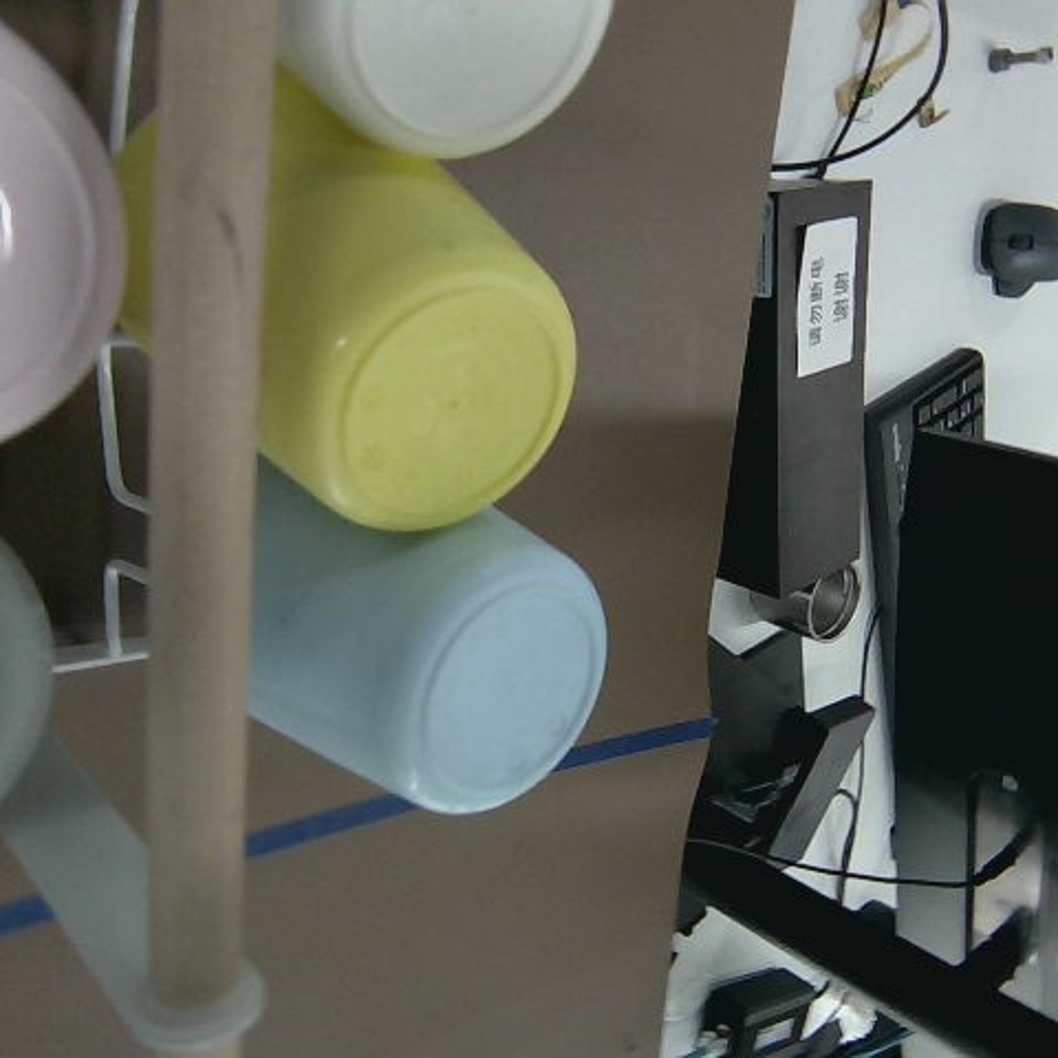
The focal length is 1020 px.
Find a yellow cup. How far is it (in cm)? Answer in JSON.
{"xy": [415, 331], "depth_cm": 17.0}
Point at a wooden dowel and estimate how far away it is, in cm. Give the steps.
Pixel: (214, 42)
Endpoints: (152, 500), (251, 504)
Size in the image = sqrt((251 - 152)^2 + (504 - 500)^2) = 99 px
Actual size ≈ 1.3 cm
Depth = focal length * actual size / size in the image = 1020 * 1.3 / 99 = 13.4 cm
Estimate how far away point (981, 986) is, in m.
0.511
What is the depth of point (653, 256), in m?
0.416
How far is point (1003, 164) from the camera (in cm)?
77.2
